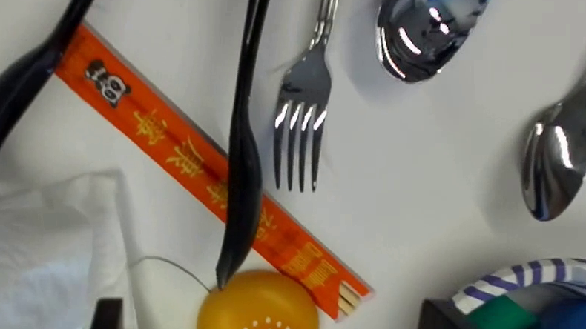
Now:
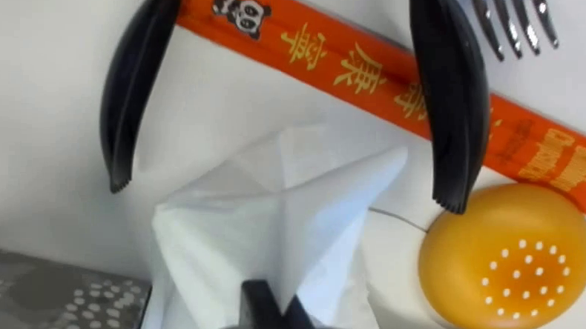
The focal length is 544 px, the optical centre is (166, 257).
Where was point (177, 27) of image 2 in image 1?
[54, 76]
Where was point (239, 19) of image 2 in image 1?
[105, 89]
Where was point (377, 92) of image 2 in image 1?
[195, 178]
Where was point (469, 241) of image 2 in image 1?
[234, 308]
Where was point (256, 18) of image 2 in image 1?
[117, 93]
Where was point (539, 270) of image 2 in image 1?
out of view
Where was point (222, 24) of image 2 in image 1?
[90, 87]
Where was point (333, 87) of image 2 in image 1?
[165, 163]
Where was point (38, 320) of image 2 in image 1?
out of view
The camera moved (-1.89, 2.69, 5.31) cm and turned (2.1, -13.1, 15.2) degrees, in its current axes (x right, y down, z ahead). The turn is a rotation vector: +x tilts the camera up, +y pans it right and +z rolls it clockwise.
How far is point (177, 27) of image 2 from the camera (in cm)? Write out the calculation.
Same point in image 1: (54, 76)
Lens distortion: small
Without the rotation = (54, 76) rotated by (-2.1, 13.1, -15.2) degrees = (140, 121)
Parallax in y = 121 - 27 = 94 px
Pixels from centre = 121 - 257 = -136 px
Depth = (focal length * move down - pixels from centre * move ahead) / parallax = (544 * 2.69 - (-136) * 5.31) / 94 = (1463.36 - (-722.16)) / 94 = 2185.52 / 94 = 23.3 cm
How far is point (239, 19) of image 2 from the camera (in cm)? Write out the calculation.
Same point in image 1: (105, 89)
Lens distortion: small
Without the rotation = (105, 89) rotated by (-2.1, 13.1, -15.2) degrees = (190, 117)
Parallax in y = 117 - 19 = 98 px
Pixels from centre = 117 - 257 = -140 px
Depth = (focal length * move down - pixels from centre * move ahead) / parallax = (544 * 2.69 - (-140) * 5.31) / 98 = (1463.36 - (-743.4)) / 98 = 2206.76 / 98 = 22.5 cm
